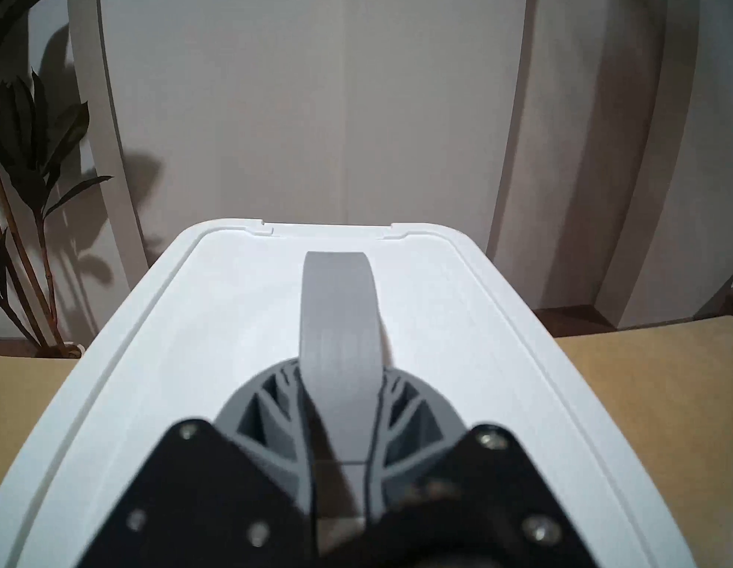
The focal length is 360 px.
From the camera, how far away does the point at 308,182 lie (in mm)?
1271

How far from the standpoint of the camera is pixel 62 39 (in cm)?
74.3

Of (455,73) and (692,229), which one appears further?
(692,229)

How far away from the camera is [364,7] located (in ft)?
2.887

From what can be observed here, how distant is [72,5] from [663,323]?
8.964 ft

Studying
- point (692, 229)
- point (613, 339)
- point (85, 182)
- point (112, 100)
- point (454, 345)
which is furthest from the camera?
point (692, 229)

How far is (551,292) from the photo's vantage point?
1749 mm

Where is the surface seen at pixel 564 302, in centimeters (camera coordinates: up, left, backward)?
(-9.8, -99.0, -179.6)

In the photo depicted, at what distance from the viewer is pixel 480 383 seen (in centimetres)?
14.0

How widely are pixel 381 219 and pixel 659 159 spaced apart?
1.203 metres

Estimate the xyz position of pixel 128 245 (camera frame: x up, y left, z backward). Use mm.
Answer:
(132, 844, -1176)

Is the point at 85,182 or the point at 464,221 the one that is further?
the point at 464,221

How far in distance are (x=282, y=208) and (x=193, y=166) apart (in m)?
0.347

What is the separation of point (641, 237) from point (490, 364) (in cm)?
179.2

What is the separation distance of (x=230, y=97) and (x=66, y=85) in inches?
19.27

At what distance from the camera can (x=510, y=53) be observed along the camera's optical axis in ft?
3.237

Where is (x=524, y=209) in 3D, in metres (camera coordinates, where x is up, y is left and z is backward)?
(0.307, -0.662, -1.487)

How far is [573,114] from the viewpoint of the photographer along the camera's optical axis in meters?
1.306

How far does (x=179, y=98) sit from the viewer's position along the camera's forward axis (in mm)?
1059

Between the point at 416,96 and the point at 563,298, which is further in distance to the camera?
the point at 563,298

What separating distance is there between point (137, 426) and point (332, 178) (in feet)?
4.076

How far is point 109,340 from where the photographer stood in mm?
130

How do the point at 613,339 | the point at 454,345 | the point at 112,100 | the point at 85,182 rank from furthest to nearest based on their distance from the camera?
the point at 112,100, the point at 85,182, the point at 613,339, the point at 454,345
